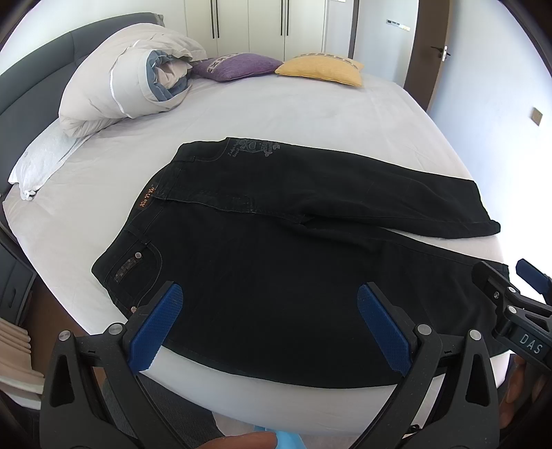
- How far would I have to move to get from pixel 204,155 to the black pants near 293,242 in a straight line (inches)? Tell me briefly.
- Roughly 10.9 in.
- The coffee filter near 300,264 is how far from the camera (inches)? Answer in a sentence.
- I can't answer that: there isn't a coffee filter in the photo.
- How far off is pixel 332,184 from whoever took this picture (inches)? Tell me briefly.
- 14.6 in from the camera.
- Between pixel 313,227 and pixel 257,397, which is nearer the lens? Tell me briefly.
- Closer: pixel 257,397
